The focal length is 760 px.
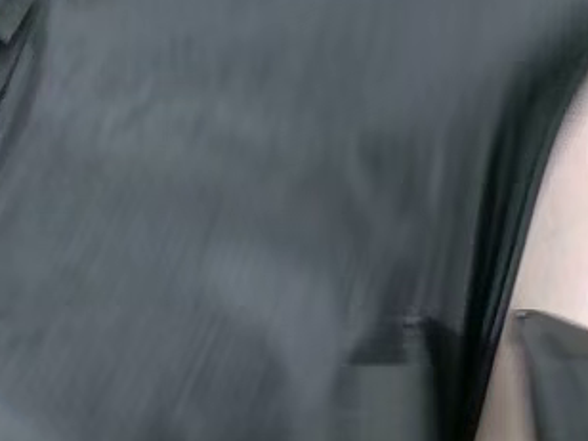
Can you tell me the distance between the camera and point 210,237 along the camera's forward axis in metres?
0.12

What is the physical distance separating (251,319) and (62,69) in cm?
6.8

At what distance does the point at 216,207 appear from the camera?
0.422ft

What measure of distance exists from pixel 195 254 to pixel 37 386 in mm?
31

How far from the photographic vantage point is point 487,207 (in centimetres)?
11.4

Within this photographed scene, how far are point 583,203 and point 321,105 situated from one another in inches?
2.12

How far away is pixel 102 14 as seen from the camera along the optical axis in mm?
157

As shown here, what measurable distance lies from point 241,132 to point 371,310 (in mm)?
43

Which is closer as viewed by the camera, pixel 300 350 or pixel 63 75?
pixel 300 350

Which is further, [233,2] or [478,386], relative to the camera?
[233,2]

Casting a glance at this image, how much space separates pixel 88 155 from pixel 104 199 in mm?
10

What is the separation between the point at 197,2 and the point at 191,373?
77 millimetres

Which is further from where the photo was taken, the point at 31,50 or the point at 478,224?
the point at 31,50

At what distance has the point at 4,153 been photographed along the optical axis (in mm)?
145

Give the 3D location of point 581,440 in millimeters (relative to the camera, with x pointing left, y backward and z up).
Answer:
(-27, -67, -21)

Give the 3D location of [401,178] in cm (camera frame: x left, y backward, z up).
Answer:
(-1.7, -12.0, 0.7)

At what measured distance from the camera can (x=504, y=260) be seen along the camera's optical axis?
0.356 feet

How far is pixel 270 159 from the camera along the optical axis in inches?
5.13

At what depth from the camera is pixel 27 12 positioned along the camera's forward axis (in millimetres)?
159

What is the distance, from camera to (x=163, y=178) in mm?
135

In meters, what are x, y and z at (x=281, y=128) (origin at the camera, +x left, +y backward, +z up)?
(0.002, -0.133, 0.016)
